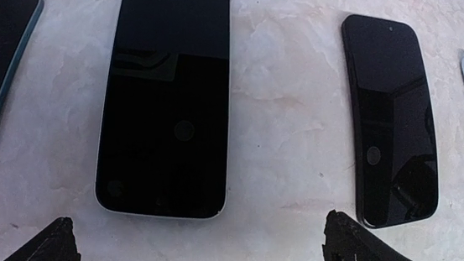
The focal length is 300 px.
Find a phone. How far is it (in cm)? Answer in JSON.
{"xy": [163, 164], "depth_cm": 15.2}
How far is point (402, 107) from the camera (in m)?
0.17
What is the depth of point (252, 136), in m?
0.17
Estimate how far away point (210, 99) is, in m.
0.16
